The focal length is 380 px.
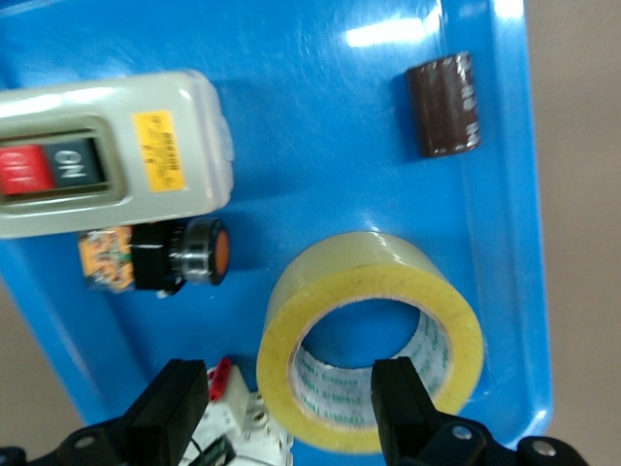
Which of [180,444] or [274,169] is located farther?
[274,169]

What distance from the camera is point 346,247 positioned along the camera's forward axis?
192 mm

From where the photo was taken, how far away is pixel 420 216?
0.688ft

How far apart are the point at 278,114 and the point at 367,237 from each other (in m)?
0.078

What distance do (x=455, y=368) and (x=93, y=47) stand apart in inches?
9.28

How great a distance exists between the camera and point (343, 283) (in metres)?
0.171

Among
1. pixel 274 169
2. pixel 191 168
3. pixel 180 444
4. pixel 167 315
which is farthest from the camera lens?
pixel 167 315

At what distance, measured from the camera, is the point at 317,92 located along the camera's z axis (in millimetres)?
188

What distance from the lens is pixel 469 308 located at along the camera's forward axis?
0.175 meters

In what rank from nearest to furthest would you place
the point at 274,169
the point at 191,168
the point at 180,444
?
the point at 180,444
the point at 191,168
the point at 274,169

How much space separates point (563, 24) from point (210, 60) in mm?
174

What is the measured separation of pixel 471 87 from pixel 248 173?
11.4 centimetres

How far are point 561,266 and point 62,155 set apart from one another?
262 mm

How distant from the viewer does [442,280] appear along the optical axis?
0.561 ft

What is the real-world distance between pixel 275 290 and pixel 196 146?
96mm

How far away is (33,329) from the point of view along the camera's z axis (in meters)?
0.191

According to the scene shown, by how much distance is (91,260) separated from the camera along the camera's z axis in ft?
0.595

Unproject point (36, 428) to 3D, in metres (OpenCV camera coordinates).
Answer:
(-0.184, 0.127, 0.248)

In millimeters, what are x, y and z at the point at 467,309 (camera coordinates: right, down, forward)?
(72, 34, 176)

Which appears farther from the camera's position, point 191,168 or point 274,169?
point 274,169

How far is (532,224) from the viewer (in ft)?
0.595

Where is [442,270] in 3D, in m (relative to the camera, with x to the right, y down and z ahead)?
(0.076, 0.019, 0.220)

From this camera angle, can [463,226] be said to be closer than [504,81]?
No
